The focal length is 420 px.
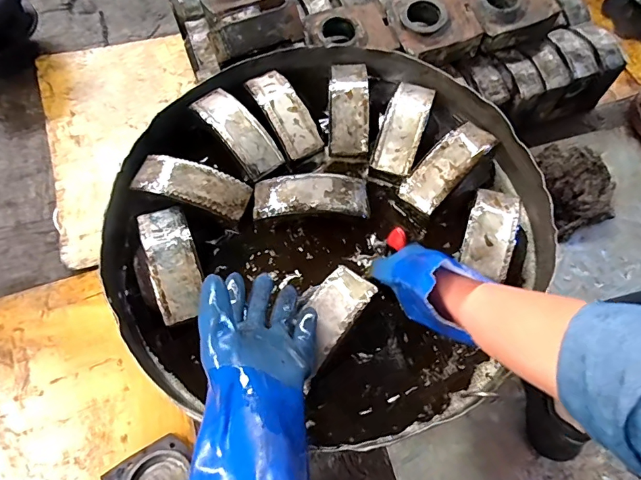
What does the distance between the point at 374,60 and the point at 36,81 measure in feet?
3.550

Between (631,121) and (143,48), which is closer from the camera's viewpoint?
(631,121)

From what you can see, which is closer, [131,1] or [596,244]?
[596,244]

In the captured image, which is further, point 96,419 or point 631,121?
point 631,121

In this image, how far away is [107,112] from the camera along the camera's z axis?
3.908ft

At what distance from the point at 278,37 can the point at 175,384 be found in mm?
715

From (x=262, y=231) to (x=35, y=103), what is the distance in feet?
3.373

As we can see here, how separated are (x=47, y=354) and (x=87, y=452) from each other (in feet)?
0.772

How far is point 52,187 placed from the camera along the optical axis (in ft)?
3.611

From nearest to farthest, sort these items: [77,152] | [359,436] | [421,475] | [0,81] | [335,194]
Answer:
[359,436], [335,194], [421,475], [77,152], [0,81]

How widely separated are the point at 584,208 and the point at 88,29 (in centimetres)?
152.4

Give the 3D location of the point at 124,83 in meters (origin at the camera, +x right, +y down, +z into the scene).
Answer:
(-0.572, -0.456, 1.235)

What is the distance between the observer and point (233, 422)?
320mm

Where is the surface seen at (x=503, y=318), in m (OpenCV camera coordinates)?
(0.167, 0.072, 0.388)

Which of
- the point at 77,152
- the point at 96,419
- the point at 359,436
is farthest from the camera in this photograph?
the point at 77,152

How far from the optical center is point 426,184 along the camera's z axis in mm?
583

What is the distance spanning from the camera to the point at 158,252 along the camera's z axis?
531mm

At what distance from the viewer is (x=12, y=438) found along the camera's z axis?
883 millimetres

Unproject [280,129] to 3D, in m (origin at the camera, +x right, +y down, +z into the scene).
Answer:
(-0.059, -0.164, 0.624)

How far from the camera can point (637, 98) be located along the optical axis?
105.7cm

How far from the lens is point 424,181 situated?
586 millimetres

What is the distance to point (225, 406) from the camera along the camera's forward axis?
329mm

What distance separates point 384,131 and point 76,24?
4.188ft
